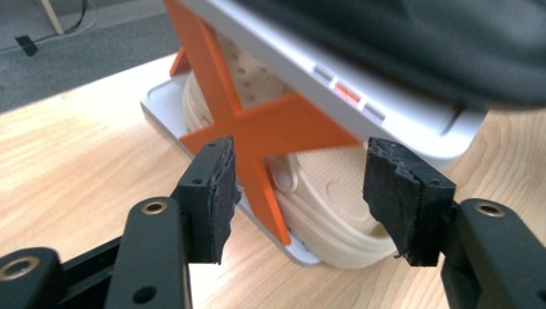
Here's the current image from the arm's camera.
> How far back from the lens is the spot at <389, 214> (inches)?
about 3.4 inches
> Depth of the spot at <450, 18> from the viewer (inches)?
about 4.5 inches
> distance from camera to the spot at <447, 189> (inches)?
about 2.7 inches
